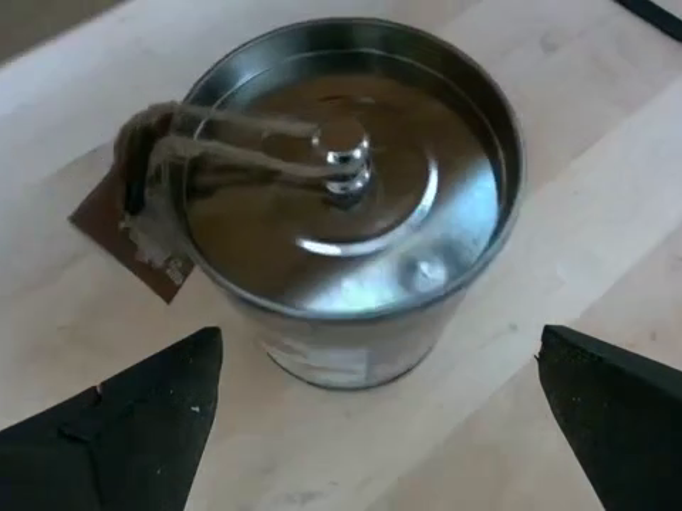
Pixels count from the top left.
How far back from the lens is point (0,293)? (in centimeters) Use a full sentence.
The estimated depth of point (0,293) from the camera is 18 centimeters.

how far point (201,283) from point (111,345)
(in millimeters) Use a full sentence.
The Euclidean distance from point (201,283) to point (111,345) measures 40 millimeters.

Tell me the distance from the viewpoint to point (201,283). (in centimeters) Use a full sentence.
Looking through the camera, point (201,283) is about 18 centimeters away.

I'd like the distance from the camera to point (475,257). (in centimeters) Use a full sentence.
Measured from the camera, point (475,257) is 9 centimeters away.

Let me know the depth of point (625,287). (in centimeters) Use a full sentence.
Point (625,287) sits 18 centimeters from the camera.

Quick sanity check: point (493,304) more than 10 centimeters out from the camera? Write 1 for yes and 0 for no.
1

